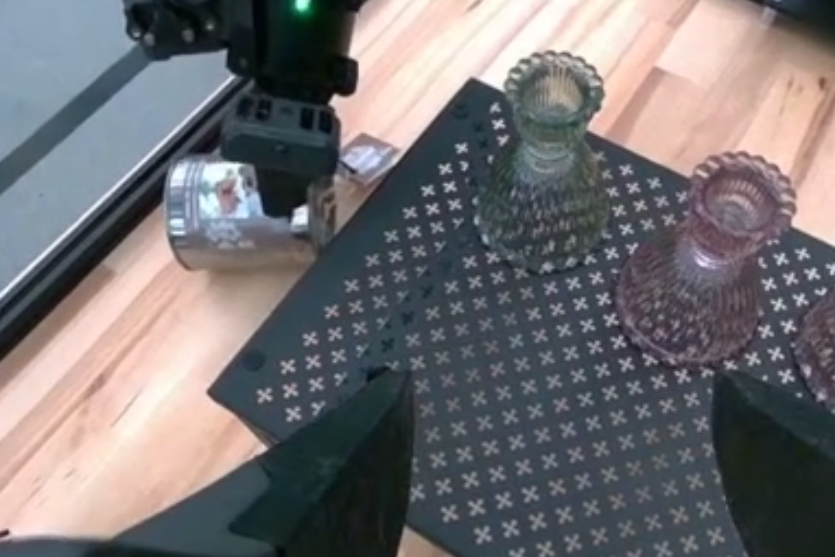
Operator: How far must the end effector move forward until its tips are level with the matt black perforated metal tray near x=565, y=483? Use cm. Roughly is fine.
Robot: 15
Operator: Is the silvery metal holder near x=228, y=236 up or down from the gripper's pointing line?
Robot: down
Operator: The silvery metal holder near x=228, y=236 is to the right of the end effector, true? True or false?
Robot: false
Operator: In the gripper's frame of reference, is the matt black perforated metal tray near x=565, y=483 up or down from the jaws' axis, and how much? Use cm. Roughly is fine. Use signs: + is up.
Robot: -12
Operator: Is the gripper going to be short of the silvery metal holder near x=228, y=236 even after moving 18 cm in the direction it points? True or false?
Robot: true
